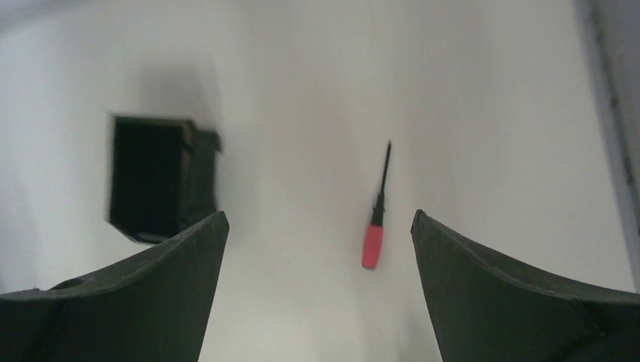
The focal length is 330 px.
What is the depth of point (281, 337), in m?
0.461
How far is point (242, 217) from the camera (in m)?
0.463
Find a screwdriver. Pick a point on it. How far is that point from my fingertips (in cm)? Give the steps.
Where the fingertips would meet: pixel (319, 218), depth ≈ 14.9 cm
Screwdriver: pixel (372, 246), depth ≈ 40.9 cm
Forward = object depth - fingertip depth = 40.9 - 14.9 = 26.0 cm
Right of the fingertips ≈ 6.4 cm
Down from the fingertips ≈ 6.6 cm
Straight-line distance = √(forward² + right² + down²) = √(26.0² + 6.4² + 6.6²) = 27.6 cm
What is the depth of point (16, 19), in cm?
52.1
